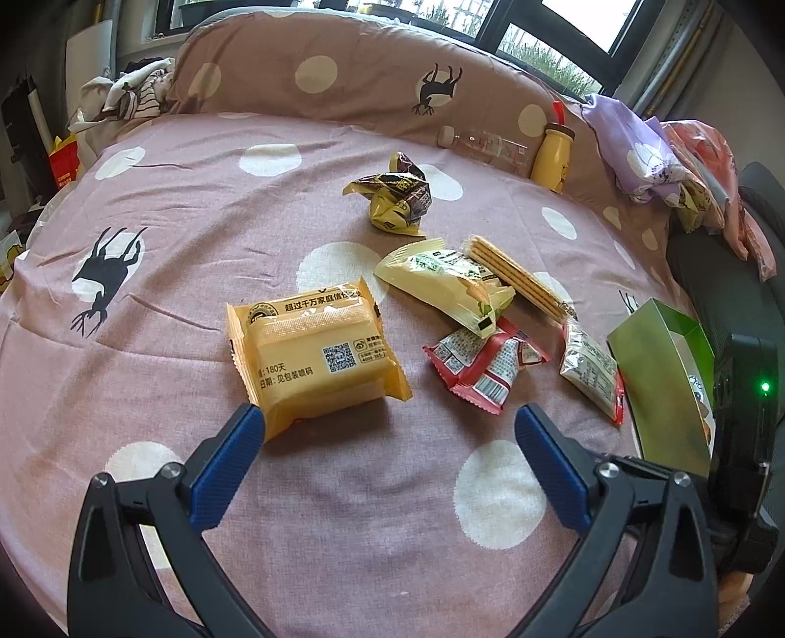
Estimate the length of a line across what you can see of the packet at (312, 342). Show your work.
Real size ≈ 6.5 cm
Opposite edges: (298, 294), (332, 411)
Apparent size = sqrt((332 - 298)^2 + (411 - 294)^2) = 122 px
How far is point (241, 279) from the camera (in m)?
0.184
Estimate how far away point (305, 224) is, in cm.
23.0
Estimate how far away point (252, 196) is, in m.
0.222
